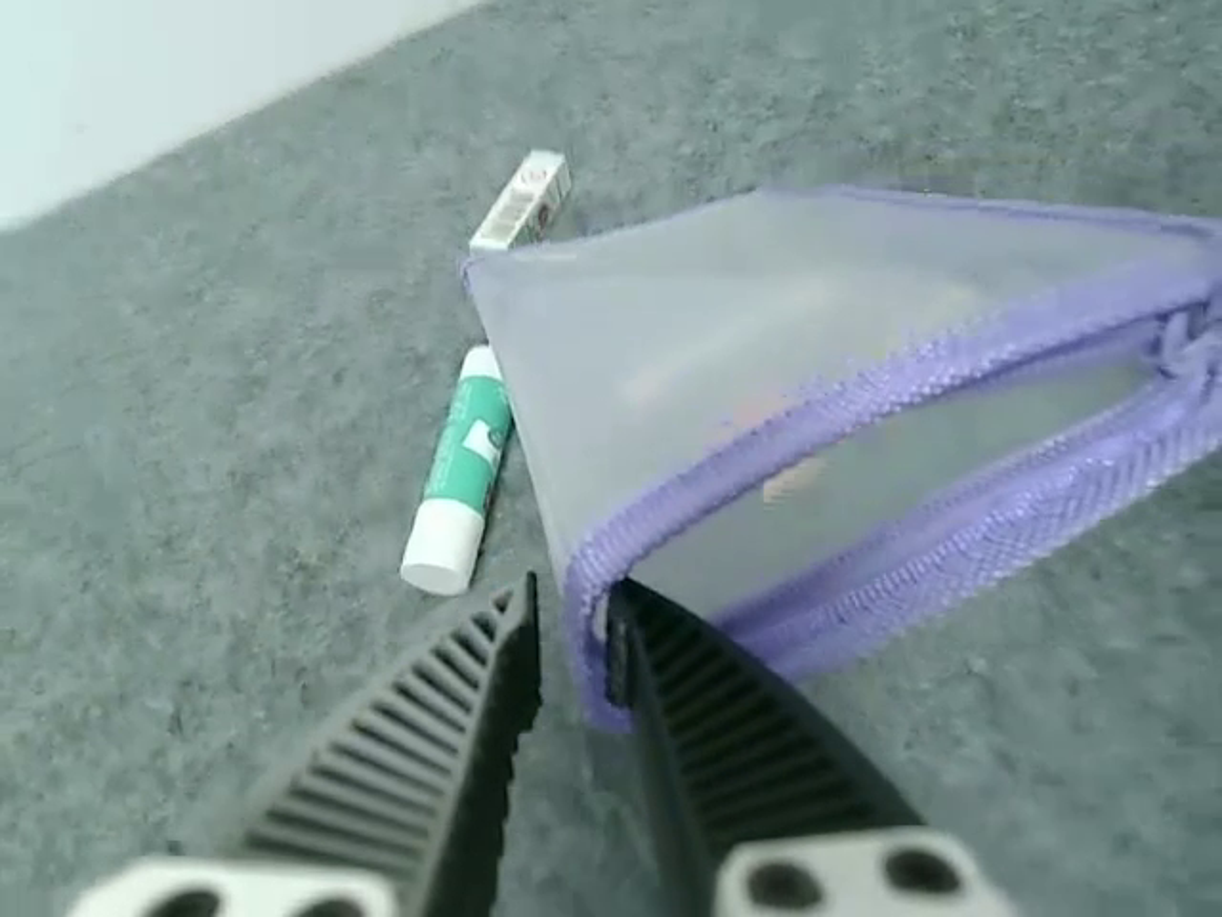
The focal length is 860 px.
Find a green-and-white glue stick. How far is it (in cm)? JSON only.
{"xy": [447, 526], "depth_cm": 24.3}
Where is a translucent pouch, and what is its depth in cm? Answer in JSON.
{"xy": [760, 377], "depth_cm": 26.2}
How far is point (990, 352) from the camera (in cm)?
10.6
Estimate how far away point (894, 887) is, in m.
0.072
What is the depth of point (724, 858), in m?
0.076
